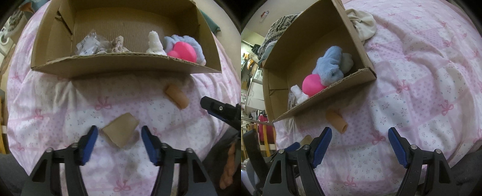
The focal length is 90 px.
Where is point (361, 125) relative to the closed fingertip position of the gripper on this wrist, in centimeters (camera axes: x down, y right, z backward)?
(-0.3, 0.1, -1.7)

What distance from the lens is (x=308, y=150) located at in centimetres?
6.7

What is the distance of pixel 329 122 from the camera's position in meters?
0.177

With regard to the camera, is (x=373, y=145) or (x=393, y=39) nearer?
(x=373, y=145)

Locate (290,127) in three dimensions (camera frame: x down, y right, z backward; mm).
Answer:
(73, -226, -230)

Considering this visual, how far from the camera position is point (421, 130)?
0.365 feet

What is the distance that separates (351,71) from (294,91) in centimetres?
12.0

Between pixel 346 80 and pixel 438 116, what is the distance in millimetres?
140

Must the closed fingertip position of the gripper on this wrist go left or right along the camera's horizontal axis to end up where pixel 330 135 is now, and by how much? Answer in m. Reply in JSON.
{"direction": "left", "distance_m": 0.039}

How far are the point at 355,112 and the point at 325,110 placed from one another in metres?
0.072

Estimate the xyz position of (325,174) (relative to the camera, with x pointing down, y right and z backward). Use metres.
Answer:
(0.146, -0.072, -0.142)

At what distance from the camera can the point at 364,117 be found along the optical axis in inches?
5.80

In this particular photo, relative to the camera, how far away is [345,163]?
142 mm

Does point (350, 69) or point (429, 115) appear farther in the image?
point (350, 69)

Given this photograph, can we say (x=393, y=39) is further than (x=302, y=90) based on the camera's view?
Yes

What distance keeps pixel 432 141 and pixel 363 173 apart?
0.116 metres

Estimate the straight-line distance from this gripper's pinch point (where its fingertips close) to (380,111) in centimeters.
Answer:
3.9

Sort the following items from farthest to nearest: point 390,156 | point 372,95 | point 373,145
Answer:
point 372,95 > point 373,145 > point 390,156

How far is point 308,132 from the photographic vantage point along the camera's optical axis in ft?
0.644

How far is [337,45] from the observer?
17.8 cm

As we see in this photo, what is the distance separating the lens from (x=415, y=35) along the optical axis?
14.0 centimetres

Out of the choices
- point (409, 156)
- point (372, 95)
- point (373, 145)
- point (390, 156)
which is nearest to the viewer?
point (409, 156)

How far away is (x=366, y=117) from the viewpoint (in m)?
0.145

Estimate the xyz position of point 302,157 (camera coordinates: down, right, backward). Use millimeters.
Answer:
(44, -48, -57)

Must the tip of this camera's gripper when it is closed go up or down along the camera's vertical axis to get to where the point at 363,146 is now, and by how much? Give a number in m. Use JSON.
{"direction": "down", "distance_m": 0.030}

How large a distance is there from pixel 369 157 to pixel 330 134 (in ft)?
0.221

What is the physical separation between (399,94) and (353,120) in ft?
0.283
